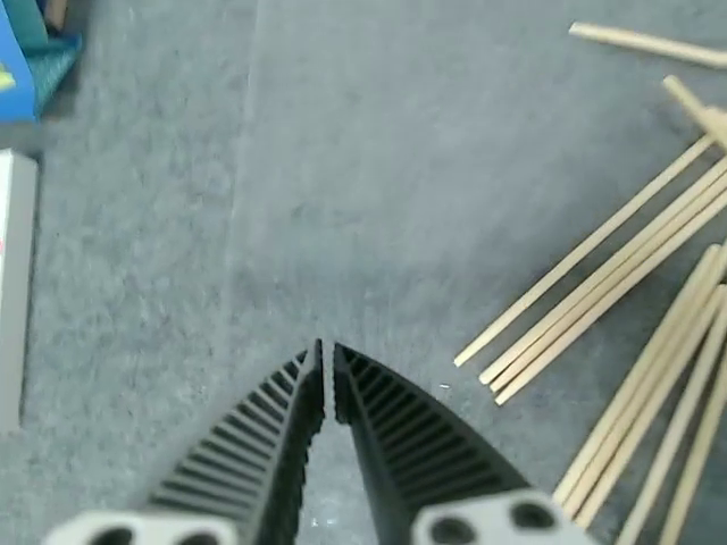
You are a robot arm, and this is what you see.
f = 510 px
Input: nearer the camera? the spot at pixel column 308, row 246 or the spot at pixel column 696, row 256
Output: The spot at pixel column 696, row 256
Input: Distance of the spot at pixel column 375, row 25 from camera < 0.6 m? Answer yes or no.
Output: Yes
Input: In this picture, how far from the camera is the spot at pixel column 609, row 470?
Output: 0.227 m
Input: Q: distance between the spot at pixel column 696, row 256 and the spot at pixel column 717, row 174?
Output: 0.040 m
